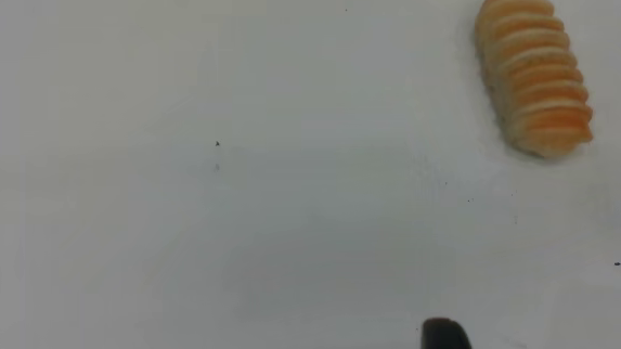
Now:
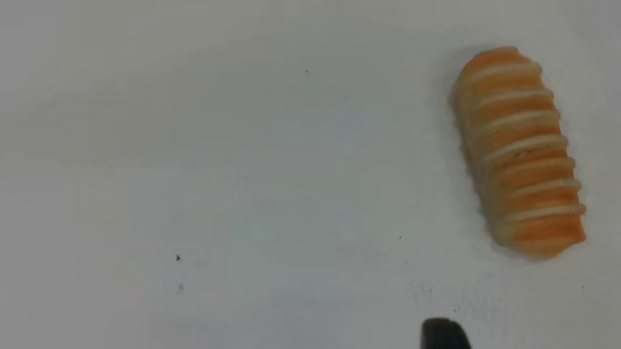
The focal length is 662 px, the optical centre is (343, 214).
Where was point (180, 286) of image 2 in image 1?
[217, 167]
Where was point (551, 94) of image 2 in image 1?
[561, 23]
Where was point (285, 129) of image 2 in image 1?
[322, 51]
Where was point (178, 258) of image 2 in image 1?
[217, 144]
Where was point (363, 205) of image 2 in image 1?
[388, 113]
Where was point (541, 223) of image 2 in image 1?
[550, 114]
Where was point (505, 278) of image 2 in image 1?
[517, 177]
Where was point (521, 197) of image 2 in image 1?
[532, 93]
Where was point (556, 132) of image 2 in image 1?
[566, 49]
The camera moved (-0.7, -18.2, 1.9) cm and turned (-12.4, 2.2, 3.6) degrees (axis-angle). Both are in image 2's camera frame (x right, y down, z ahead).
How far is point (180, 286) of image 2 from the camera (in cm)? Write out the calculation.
Match in image 1: (217, 167)
Lens distortion: small
With the camera's turn undone = (217, 167) rotated by (12.4, -2.2, -3.6) degrees = (177, 27)
Parallax in y = 27 - 286 = -259 px
Pixels from centre = 27 - 214 = -187 px
Depth = (focal length × move down - pixels from centre × move ahead) / parallax = (662 × (-18.2) - (-187) × 1.9) / (-259) = (-12048.4 - (-355.3)) / (-259) = -11693.1 / (-259) = 45.1 cm
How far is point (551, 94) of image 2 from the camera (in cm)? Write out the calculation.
Match in image 1: (561, 23)
Lens distortion: small
With the camera's turn undone = (561, 23) rotated by (12.4, -2.2, -3.6) degrees = (534, -156)
Parallax in y = -156 - 94 = -250 px
Pixels from centre = -156 - 214 = -370 px
Depth = (focal length × move down - pixels from centre × move ahead) / parallax = (662 × (-18.2) - (-370) × 1.9) / (-250) = (-12048.4 - (-703)) / (-250) = -11345.4 / (-250) = 45.4 cm
